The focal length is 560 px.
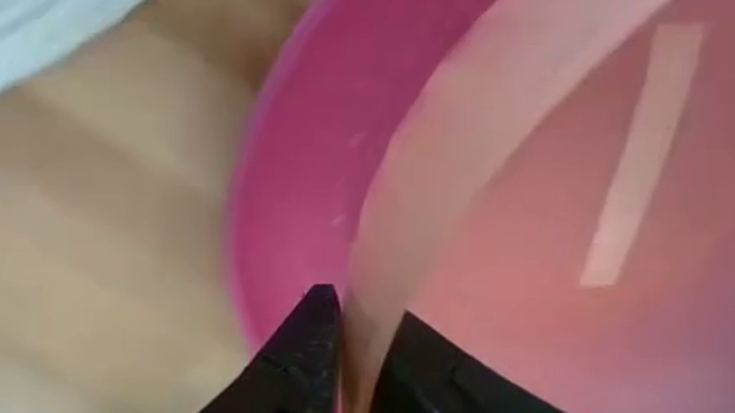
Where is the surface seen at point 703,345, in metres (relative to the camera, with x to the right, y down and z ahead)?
(0.085, 0.035, 0.151)

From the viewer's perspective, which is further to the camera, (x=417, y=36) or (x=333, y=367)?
(x=417, y=36)

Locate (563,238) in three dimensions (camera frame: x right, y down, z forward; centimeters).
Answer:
(4.5, 0.7, 13.5)

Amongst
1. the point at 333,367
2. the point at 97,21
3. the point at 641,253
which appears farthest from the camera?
the point at 641,253

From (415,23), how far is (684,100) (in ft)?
0.194

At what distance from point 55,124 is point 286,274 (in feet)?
0.233

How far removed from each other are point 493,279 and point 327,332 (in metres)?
0.061

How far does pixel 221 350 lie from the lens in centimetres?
18.1

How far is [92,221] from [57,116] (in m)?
0.032

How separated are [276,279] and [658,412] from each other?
106 mm

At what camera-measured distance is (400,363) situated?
7.6 centimetres

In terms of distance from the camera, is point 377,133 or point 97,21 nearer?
point 97,21

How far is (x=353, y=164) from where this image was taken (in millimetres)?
145

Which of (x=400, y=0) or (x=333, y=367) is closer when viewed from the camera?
(x=333, y=367)

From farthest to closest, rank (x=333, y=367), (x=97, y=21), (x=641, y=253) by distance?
1. (x=641, y=253)
2. (x=97, y=21)
3. (x=333, y=367)

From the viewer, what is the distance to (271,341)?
3.10 inches

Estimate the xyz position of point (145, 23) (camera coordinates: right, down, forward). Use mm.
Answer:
(-50, -41, 121)

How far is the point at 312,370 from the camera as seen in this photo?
0.070 metres

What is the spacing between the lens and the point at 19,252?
0.150m

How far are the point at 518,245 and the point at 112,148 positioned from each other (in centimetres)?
10.2

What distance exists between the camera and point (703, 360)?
0.498ft

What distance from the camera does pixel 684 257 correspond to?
143mm

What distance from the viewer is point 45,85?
0.412 feet
